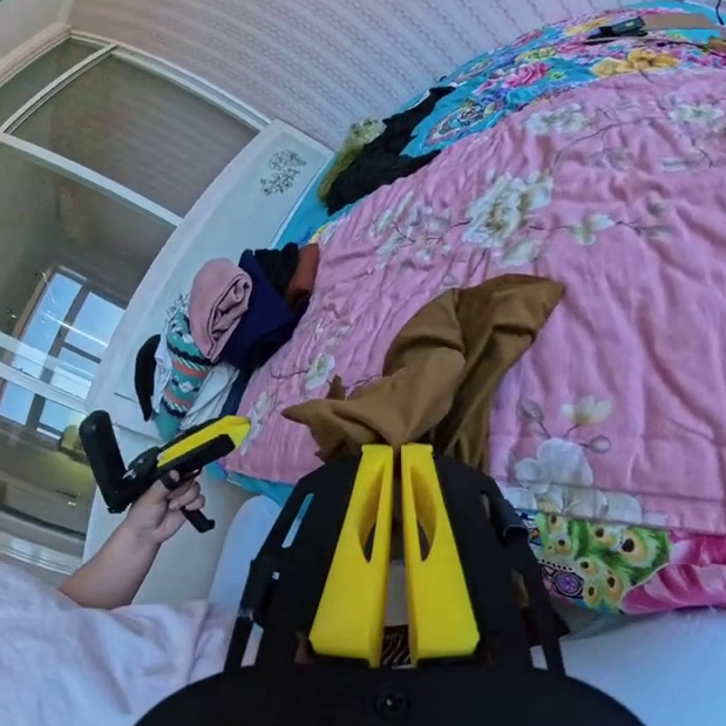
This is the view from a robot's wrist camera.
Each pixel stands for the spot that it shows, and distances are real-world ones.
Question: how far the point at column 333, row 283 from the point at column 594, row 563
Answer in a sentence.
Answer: The actual distance between the point at column 333, row 283 and the point at column 594, row 563 is close to 0.91 m.

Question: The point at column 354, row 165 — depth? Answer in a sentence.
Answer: The z-distance from the camera to the point at column 354, row 165 is 1.41 m.

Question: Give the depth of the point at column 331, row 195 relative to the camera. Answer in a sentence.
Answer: The distance between the lens and the point at column 331, row 195 is 1.53 m.

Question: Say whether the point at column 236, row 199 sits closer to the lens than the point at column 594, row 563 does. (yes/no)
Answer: no

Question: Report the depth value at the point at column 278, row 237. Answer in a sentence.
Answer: The camera is separated from the point at column 278, row 237 by 2.00 m.

